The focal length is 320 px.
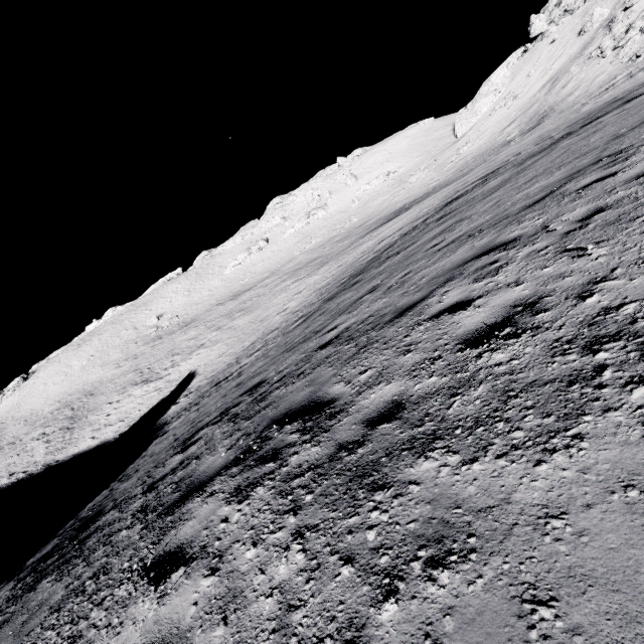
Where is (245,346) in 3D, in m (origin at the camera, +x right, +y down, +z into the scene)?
(-6.52, 2.09, 27.28)

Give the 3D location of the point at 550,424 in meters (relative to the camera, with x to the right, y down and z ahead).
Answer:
(1.36, 0.61, 1.92)

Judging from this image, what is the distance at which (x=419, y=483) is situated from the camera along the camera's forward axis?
2051 mm

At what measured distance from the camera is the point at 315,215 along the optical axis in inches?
2798

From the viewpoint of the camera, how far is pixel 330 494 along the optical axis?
242 centimetres

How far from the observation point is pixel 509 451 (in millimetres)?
1900

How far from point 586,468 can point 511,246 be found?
433 cm

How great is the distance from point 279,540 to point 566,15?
253 ft

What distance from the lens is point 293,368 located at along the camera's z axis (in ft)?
23.0

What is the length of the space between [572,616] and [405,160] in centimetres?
7549

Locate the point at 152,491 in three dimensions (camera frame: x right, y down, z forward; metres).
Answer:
(-2.80, 2.80, 5.32)

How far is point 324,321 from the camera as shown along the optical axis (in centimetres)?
1074

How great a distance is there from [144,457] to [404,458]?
12655mm

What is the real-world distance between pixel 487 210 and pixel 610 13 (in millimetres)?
54908

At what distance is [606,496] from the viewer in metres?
1.42

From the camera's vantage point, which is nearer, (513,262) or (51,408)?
(513,262)

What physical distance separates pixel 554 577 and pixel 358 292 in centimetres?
1001

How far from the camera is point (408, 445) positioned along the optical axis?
8.02ft

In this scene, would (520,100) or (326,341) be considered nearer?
(326,341)

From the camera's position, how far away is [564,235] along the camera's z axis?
4.30m

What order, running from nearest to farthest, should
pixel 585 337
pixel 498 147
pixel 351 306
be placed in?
pixel 585 337 → pixel 351 306 → pixel 498 147

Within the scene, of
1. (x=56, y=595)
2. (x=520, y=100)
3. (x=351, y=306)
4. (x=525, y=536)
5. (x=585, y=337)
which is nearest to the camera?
(x=525, y=536)

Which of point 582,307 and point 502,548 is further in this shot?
point 582,307
